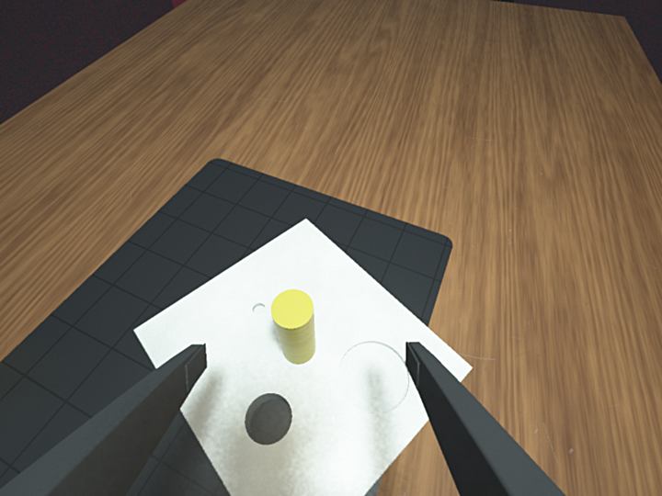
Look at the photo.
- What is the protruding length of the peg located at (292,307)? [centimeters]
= 6
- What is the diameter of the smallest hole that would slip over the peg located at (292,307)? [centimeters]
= 2
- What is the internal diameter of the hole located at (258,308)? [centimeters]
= 1
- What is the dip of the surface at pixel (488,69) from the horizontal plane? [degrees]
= 0
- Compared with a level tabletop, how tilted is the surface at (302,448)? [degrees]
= 0
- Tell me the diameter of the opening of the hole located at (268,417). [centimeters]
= 3
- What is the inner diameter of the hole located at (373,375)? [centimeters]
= 5
